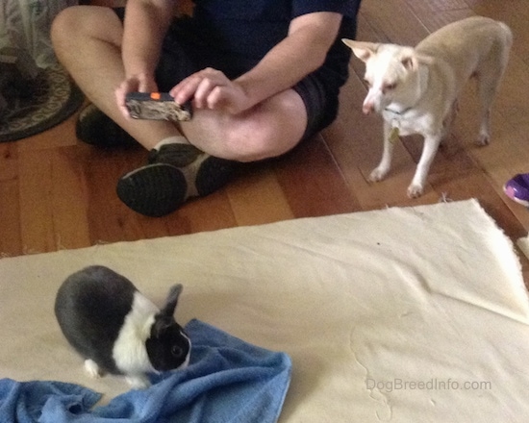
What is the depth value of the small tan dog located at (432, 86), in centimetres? ~229.7 centimetres.
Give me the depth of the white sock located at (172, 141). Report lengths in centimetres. ~241.1 centimetres.
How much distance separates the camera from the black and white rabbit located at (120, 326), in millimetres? ~1913 millimetres.
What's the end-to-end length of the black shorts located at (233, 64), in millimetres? ~556 millimetres.
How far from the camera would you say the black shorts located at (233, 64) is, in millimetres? ~2474 millimetres.
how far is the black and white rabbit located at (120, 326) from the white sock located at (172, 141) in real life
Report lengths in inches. ~24.5 inches.
